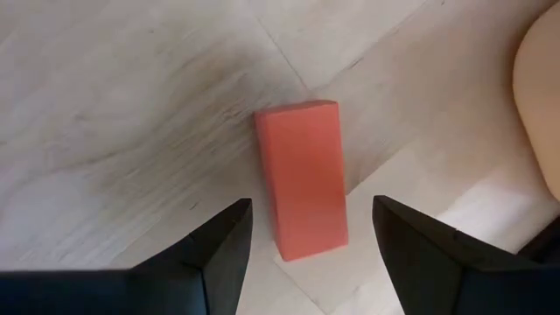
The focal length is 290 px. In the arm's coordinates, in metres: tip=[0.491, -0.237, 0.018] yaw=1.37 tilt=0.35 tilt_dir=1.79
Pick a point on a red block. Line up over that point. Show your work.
Red block: pixel (302, 178)
Where the gripper would land: (308, 206)
Error right in the picture ≈ -0.003 m
Error up in the picture ≈ 0.012 m
Picture right, in the arm's axes = (cos(yaw), sin(yaw)) = (cos(1.37), sin(1.37)) = (0.199, 0.980)
Picture up, in the arm's axes = (-sin(yaw), cos(yaw)) = (-0.980, 0.199)
Move = error right * picture right + error up * picture up = -0.003 * (0.199, 0.980) + 0.012 * (-0.980, 0.199) = (-0.012, -0.001) m
Goal = tip + move = (0.491, -0.237) + (-0.012, -0.001) = (0.479, -0.238) m
Distance to move = sqrt((-0.012)^2 + (-0.001)^2) = 0.012 m
Lined up to begin with (within 0.02 m)? 0.012 < 0.02, so yes
